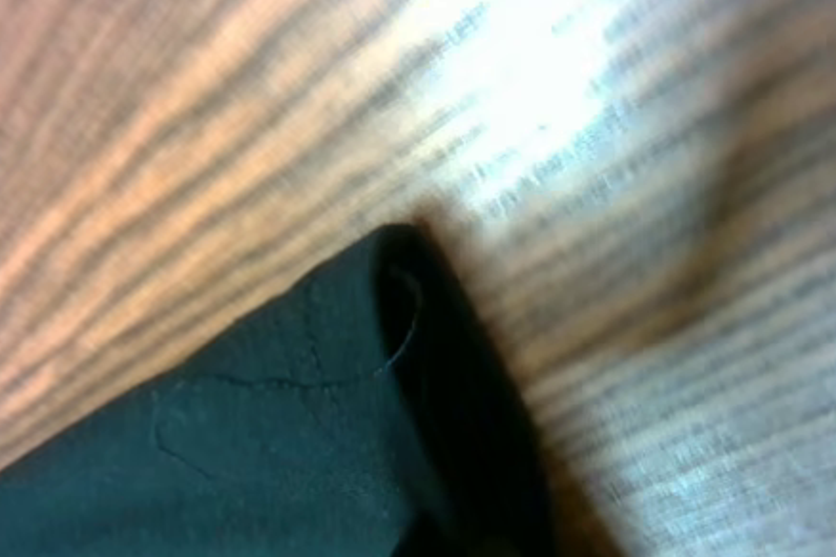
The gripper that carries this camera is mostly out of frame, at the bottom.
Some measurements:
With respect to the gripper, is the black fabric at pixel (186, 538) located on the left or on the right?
left
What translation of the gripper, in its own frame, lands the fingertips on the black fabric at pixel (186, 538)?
left: 2.7 inches, down: 1.7 inches, forward: 1.8 inches
